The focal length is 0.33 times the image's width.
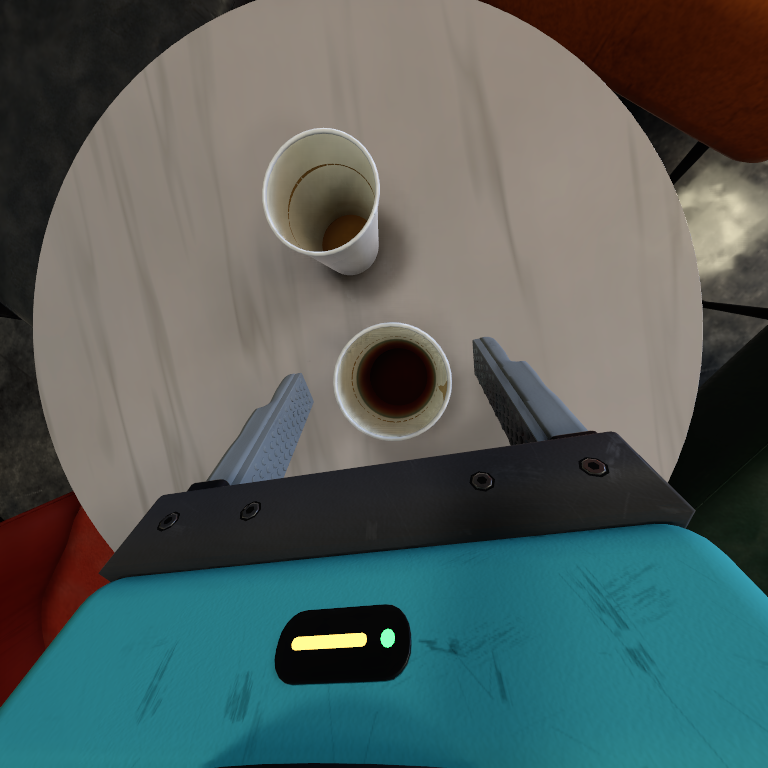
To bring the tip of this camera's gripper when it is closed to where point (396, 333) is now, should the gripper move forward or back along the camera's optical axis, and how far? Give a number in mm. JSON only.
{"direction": "forward", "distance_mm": 33}

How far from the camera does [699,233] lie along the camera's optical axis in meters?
0.686

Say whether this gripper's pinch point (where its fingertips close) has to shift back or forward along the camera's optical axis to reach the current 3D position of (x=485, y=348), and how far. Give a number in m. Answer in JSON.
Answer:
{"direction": "back", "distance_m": 0.022}

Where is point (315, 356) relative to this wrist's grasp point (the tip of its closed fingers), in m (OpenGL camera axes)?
(-0.063, 0.018, -0.102)

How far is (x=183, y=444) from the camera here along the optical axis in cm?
27.7

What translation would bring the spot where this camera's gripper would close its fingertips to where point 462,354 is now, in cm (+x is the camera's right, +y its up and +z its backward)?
(6.4, 1.9, -8.6)

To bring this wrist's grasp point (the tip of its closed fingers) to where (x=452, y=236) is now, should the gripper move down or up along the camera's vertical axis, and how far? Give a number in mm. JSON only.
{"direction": "up", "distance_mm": 114}

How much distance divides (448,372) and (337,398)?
0.068 metres

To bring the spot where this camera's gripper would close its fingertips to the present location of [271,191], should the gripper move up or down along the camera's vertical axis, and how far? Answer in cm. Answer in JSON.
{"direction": "up", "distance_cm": 11.1}

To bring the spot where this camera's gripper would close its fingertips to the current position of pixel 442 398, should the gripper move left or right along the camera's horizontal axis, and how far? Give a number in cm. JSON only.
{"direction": "right", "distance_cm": 3.4}

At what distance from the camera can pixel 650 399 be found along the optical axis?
22.4 centimetres

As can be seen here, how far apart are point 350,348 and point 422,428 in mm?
65

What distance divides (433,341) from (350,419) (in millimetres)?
68

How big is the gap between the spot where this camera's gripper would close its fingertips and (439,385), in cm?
5.0

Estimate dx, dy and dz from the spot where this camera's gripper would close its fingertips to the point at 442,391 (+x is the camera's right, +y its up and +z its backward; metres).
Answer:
(0.034, -0.011, -0.025)

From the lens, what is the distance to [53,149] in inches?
17.02

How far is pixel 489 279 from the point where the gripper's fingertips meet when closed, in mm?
140

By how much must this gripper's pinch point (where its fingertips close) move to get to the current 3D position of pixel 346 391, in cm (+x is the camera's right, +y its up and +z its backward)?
(-2.6, -1.1, -3.5)

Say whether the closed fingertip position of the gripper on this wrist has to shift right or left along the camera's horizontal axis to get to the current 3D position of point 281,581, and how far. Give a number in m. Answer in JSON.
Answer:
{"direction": "left", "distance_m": 0.019}

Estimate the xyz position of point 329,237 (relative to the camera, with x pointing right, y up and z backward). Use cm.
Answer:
(-4.6, 12.3, -24.0)
